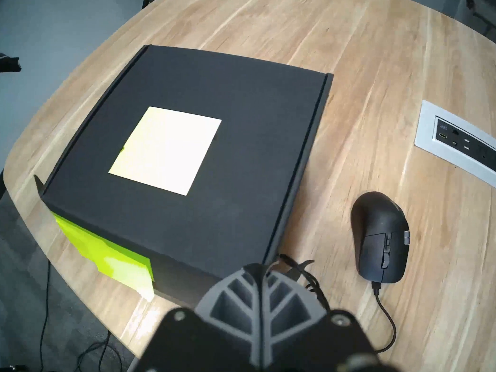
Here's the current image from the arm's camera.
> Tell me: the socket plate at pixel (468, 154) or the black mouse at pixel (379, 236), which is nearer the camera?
black mouse
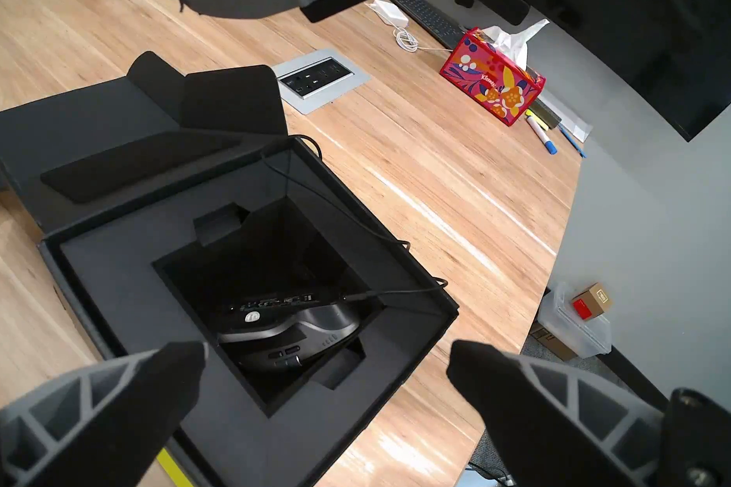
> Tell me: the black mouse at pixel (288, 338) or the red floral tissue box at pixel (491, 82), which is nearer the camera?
black mouse
